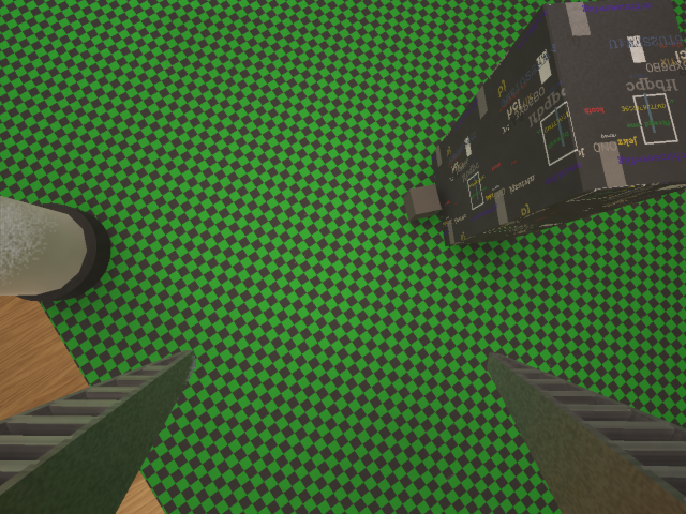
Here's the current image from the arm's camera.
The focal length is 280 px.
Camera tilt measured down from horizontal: 83 deg
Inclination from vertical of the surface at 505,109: 0 deg
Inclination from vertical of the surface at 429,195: 90 deg
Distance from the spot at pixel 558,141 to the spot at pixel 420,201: 13 cm
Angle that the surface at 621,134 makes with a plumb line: 90 deg
